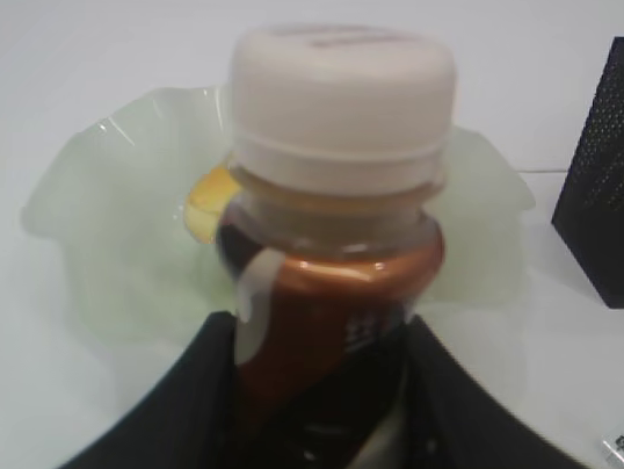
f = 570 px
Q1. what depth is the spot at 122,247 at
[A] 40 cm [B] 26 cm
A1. B

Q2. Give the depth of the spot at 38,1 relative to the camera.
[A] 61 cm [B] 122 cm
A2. A

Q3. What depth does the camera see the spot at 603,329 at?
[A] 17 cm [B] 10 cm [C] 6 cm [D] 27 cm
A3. D

